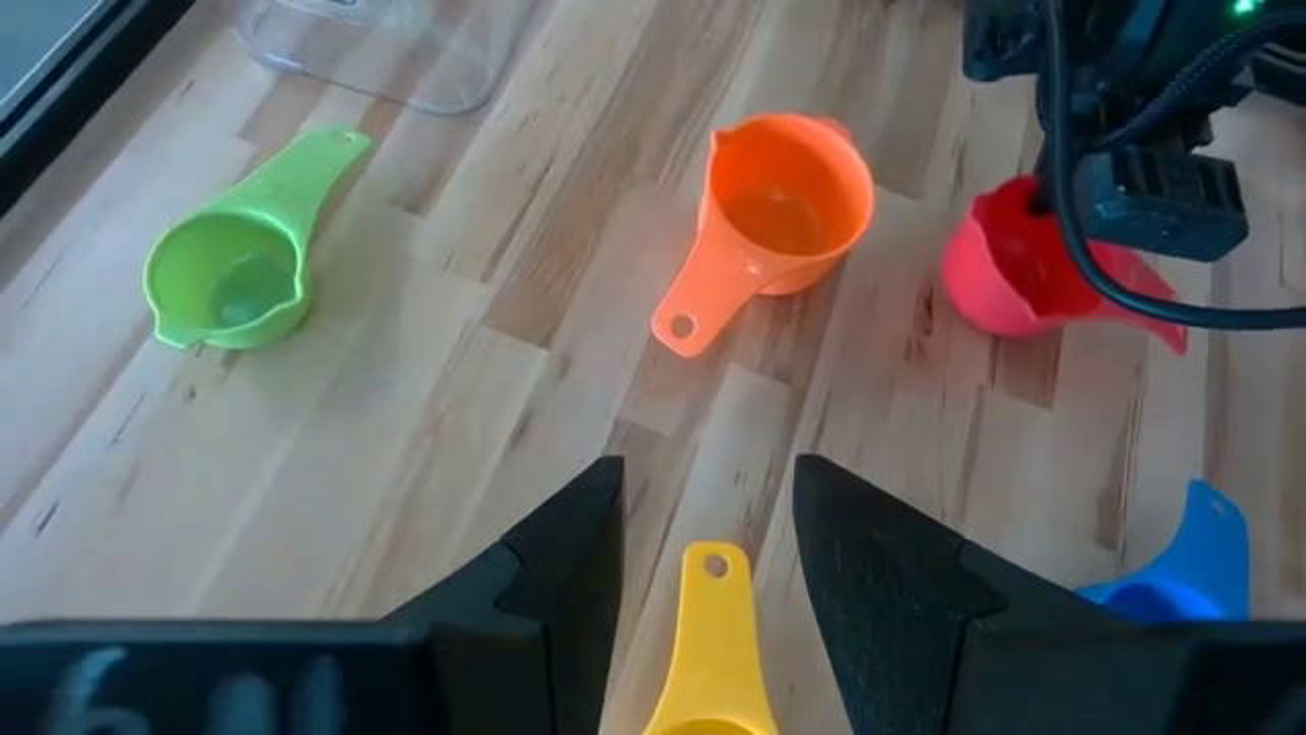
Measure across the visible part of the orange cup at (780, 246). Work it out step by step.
Physical size ~ 6.7 cm
Opposite edges: (700, 219), (834, 264)
Size in the image = sqrt((834 - 700)**2 + (264 - 219)**2) = 141 px
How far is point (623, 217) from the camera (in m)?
0.37
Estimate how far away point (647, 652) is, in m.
0.29
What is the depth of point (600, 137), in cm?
38.5
